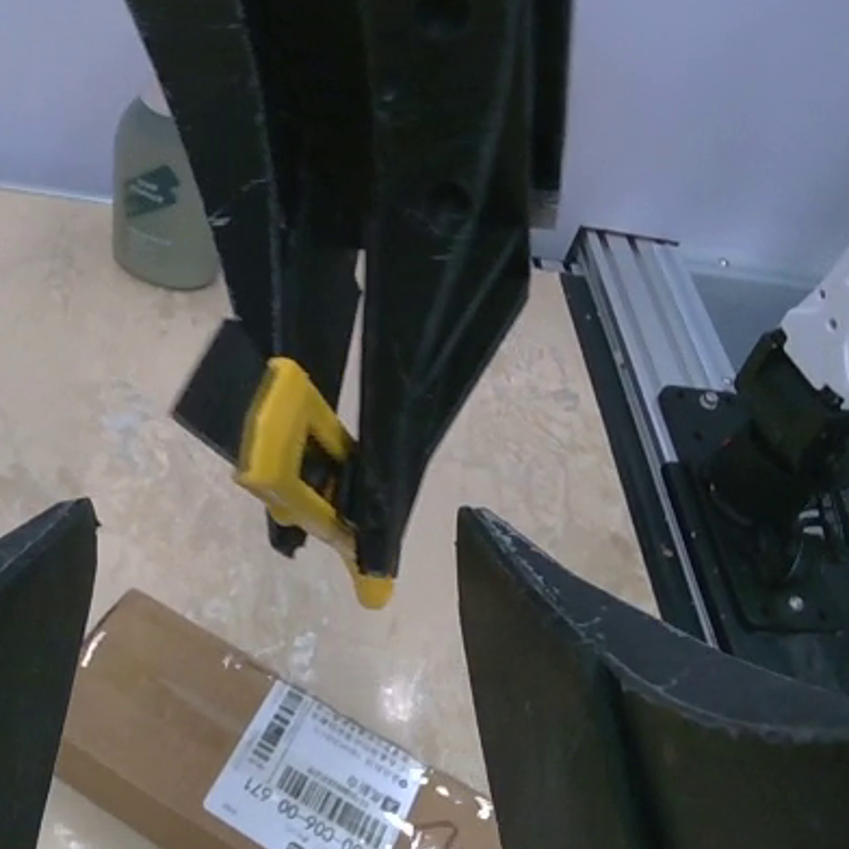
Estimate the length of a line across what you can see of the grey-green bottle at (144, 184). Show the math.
True size: about 12.9 cm
Opposite edges: (124, 114), (176, 288)
Size in the image = sqrt((176 - 124)^2 + (288 - 114)^2) = 182 px
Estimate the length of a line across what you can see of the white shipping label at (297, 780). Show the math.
True size: about 7.6 cm
Opposite edges: (237, 745), (397, 839)
Size in the image = sqrt((397 - 237)^2 + (839 - 745)^2) = 186 px
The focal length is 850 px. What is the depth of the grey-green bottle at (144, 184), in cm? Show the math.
Distance from the camera = focal length * true size / size in the image = 850 * 12.9 / 182 = 60.2 cm
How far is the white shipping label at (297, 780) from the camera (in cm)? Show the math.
Distance from the camera = focal length * true size / size in the image = 850 * 7.6 / 186 = 34.7 cm
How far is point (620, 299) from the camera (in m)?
0.728
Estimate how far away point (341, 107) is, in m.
0.162
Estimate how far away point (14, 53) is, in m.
0.654
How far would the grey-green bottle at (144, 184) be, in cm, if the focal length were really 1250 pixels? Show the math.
Distance from the camera = focal length * true size / size in the image = 1250 * 12.9 / 182 = 88.6 cm
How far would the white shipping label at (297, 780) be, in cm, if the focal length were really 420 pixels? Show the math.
Distance from the camera = focal length * true size / size in the image = 420 * 7.6 / 186 = 17.2 cm
